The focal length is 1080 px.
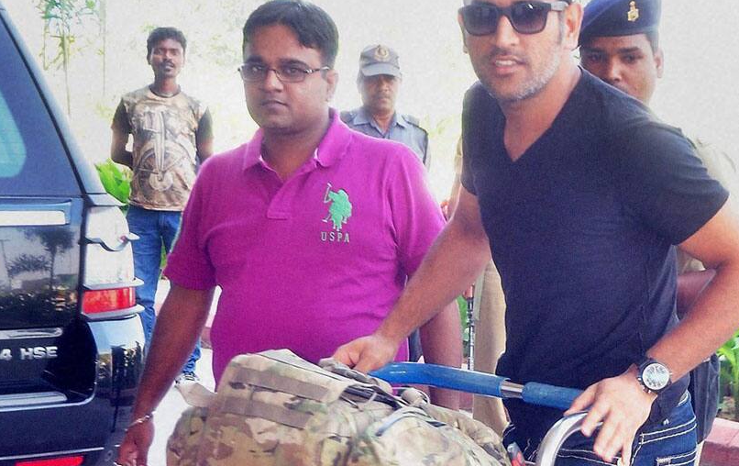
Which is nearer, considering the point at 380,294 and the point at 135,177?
the point at 380,294

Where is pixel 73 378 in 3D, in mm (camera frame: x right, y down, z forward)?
(-867, 426, 3141)

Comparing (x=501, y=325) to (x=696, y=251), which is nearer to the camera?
(x=696, y=251)

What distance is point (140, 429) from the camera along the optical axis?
269cm

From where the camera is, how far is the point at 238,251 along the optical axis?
2.70m

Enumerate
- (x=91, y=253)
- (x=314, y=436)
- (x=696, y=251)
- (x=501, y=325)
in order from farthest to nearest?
(x=501, y=325), (x=91, y=253), (x=696, y=251), (x=314, y=436)

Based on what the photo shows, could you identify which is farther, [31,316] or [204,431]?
[31,316]

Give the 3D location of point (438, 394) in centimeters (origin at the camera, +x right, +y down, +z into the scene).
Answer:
(18, 41, 276)

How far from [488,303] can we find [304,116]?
2780mm

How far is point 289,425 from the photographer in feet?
4.72

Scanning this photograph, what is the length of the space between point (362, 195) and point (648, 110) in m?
0.88

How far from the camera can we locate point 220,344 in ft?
9.04

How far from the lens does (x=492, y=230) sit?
2151 mm

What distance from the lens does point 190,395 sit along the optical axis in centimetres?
157

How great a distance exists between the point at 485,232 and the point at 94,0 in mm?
13156

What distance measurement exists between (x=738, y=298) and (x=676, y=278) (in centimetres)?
29

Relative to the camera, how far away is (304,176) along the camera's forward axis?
8.93ft

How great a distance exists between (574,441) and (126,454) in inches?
47.4

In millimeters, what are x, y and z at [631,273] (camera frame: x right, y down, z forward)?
(479, 74, 1986)

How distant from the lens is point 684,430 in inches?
83.2

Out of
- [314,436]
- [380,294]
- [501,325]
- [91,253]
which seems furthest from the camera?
[501,325]

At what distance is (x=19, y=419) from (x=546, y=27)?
1886 millimetres

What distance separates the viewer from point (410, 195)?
8.92 ft
